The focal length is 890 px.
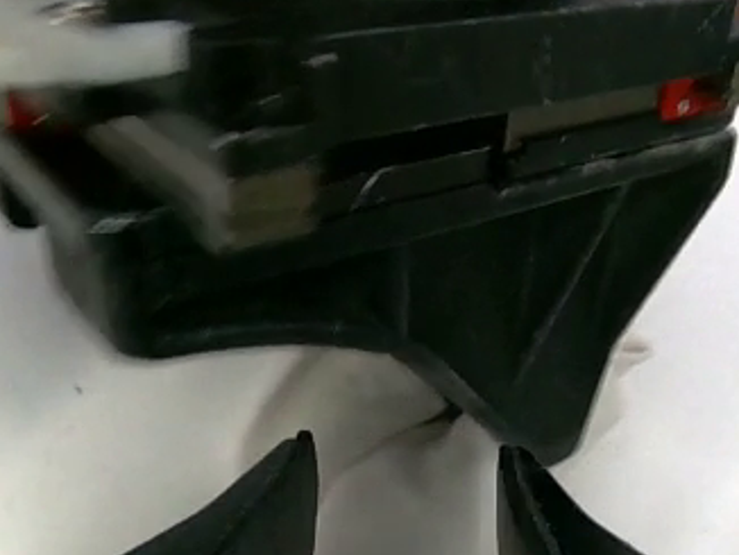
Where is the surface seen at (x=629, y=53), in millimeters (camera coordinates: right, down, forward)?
(31, -26, 105)

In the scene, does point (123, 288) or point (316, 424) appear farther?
point (316, 424)

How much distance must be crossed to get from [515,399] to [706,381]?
0.309 ft

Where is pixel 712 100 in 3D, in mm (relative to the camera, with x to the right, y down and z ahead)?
(49, -25, 125)

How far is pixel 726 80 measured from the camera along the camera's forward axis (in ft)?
0.394

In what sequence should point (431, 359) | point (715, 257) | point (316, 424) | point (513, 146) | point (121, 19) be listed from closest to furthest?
point (121, 19), point (513, 146), point (431, 359), point (316, 424), point (715, 257)

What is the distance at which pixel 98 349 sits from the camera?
7.33 inches

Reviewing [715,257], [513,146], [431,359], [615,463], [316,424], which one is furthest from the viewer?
[715,257]

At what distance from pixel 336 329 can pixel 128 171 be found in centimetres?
3.2

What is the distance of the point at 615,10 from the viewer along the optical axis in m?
0.101

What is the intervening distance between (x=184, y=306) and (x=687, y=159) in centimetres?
7.9

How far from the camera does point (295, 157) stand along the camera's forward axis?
0.260 ft

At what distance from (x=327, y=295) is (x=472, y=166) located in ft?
0.078

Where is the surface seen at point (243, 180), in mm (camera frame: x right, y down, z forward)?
(-10, -8, 77)

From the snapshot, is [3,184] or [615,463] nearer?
[3,184]

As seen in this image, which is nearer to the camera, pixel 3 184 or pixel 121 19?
pixel 121 19

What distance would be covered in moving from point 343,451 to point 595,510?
6.7 centimetres

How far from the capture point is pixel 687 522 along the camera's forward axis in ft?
0.705

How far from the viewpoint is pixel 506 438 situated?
0.536 feet

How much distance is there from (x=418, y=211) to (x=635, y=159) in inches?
1.50

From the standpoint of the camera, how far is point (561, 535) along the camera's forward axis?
98 millimetres

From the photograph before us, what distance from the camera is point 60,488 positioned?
0.177 meters

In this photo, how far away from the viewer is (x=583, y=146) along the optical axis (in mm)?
117
